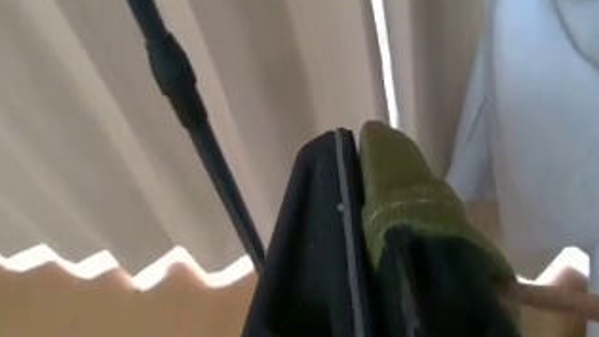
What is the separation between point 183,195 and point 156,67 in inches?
24.04

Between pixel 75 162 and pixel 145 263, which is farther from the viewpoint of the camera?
pixel 145 263

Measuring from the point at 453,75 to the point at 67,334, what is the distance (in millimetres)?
1054

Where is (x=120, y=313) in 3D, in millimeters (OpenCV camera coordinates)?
(-402, 325, 1389)

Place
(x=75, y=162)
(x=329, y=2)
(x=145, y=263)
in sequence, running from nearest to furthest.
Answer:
(x=329, y=2)
(x=75, y=162)
(x=145, y=263)

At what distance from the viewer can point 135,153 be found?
1.032m

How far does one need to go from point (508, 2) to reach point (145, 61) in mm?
493

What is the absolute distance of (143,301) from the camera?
1.390 m

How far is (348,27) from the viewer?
77.2cm

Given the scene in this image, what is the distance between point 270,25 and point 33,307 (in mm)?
1008

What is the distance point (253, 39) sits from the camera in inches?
32.35

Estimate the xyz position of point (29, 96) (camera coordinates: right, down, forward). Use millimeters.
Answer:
(-419, -112, 967)

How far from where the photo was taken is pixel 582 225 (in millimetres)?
604

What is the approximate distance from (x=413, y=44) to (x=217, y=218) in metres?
0.586

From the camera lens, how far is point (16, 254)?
1472 millimetres

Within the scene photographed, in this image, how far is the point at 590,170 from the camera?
56.7 centimetres

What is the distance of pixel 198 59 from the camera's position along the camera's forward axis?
0.820 meters

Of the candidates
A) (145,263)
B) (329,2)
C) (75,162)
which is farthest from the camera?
(145,263)

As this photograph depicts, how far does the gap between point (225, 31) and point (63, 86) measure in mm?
334

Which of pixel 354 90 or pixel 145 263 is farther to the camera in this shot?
pixel 145 263

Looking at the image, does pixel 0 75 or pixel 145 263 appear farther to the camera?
pixel 145 263

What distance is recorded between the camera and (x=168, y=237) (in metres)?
1.339

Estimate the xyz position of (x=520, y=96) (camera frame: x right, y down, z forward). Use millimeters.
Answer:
(223, -73, 625)
